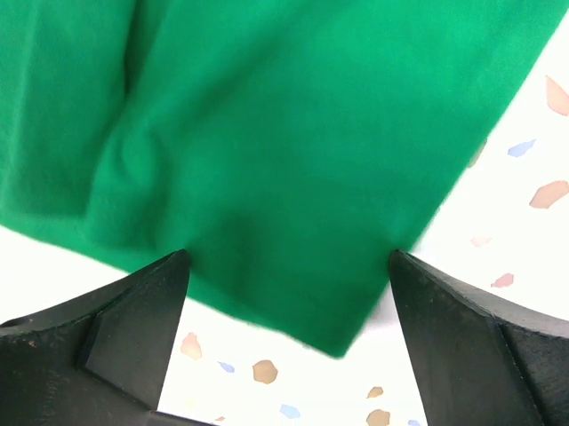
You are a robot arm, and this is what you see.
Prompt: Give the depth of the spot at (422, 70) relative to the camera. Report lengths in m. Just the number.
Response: 0.123

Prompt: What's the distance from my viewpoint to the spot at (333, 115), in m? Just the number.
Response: 0.132

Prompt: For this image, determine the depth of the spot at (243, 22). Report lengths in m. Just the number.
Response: 0.119

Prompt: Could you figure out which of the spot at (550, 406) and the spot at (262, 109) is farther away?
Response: spot at (262, 109)

